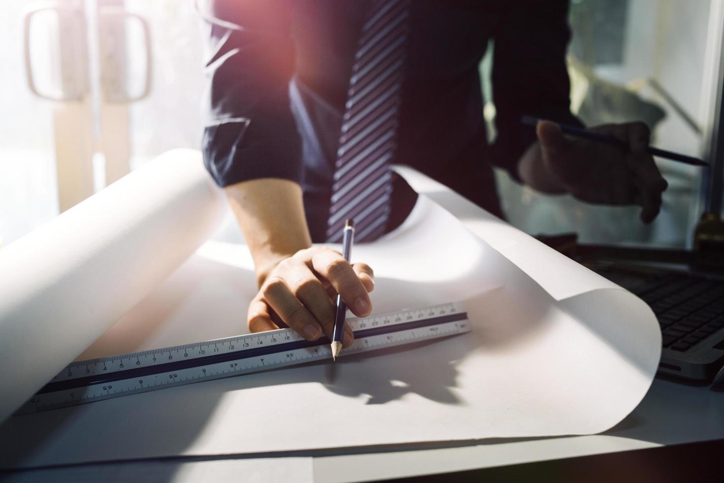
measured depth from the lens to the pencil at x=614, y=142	22.2 in.
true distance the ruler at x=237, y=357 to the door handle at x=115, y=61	34.2 in.
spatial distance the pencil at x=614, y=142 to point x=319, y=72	11.9 in.
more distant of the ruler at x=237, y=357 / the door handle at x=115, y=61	The door handle.
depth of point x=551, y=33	30.4 in.
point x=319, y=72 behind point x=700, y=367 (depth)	11.7 in.
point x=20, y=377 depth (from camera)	14.3 in.
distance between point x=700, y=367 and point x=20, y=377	15.3 in.
